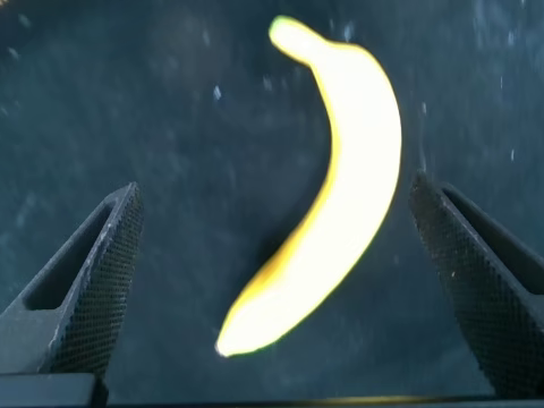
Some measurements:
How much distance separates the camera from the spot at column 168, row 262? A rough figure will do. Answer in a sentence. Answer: Along the camera's viewing axis, the spot at column 168, row 262 is 8 in out.
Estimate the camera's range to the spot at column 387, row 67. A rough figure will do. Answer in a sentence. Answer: In this image, the depth of the spot at column 387, row 67 is roughly 8 in.
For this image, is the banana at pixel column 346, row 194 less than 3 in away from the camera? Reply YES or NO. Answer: NO
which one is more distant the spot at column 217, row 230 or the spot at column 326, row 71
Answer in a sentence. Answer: Out of the spot at column 217, row 230 and the spot at column 326, row 71, the one further from the camera is the spot at column 217, row 230.
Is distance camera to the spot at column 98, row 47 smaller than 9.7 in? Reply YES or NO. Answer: YES
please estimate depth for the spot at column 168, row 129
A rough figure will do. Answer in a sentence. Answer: Looking through the camera, the spot at column 168, row 129 is about 8 in away.
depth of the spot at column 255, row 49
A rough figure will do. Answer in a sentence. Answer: The spot at column 255, row 49 has a depth from the camera of 8 in.
